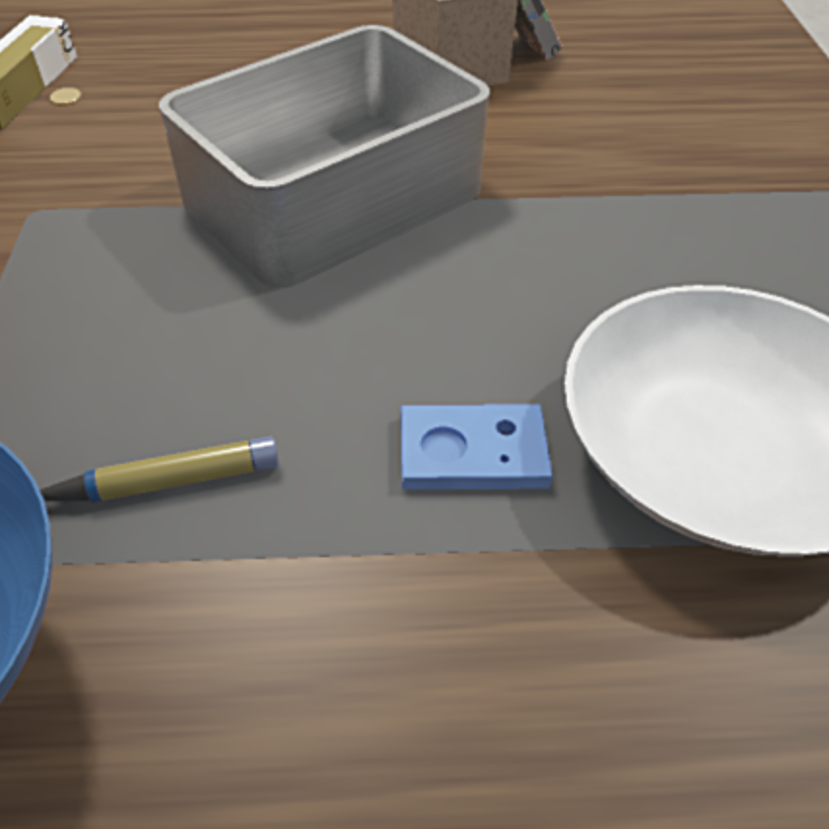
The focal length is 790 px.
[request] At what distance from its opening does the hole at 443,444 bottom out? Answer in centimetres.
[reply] approximately 0.4 cm
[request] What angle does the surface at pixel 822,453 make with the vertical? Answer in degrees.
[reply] approximately 64 degrees
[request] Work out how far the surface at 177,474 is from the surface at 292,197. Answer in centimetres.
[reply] approximately 15.3 cm
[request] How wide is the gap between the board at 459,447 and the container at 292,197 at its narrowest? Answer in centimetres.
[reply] approximately 11.2 cm
